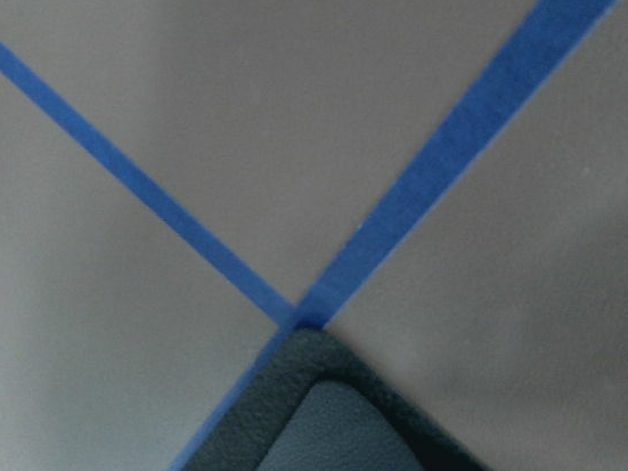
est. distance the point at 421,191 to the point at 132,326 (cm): 13
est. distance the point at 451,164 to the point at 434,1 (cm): 3
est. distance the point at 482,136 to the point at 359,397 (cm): 9
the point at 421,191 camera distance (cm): 12
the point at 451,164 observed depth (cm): 11
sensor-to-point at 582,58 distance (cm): 10
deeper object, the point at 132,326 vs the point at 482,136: point at 132,326
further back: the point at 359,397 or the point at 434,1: point at 359,397
